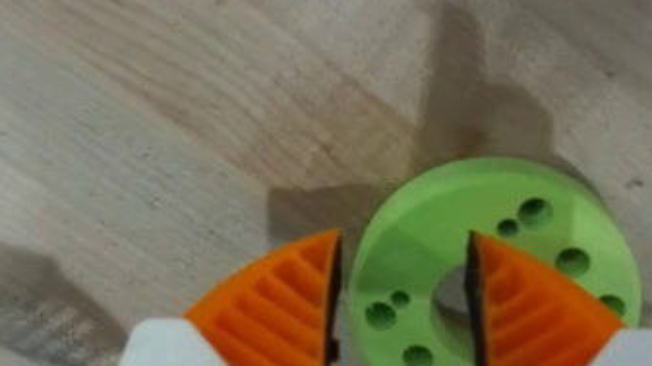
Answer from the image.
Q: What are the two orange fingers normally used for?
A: Gripping and picking up objects
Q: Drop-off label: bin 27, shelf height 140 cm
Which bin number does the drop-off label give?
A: The label gives bin 27.
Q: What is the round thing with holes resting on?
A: It is resting on a wooden surface.
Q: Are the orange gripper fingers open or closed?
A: Open
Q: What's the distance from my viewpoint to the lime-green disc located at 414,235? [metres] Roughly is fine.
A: 0.20
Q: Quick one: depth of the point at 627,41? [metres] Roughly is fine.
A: 0.20
